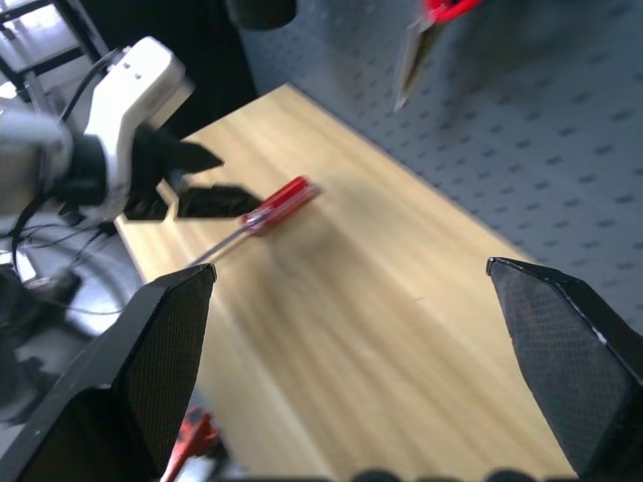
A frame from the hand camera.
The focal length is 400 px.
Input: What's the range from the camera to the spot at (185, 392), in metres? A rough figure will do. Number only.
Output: 0.08
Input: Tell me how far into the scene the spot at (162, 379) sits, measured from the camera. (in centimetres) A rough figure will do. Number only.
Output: 7
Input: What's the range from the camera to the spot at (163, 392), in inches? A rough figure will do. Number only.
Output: 3
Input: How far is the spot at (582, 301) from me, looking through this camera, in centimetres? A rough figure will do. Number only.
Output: 7
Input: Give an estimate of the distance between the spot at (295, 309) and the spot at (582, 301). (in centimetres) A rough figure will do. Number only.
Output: 29
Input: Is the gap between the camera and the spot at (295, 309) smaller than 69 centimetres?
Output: Yes.
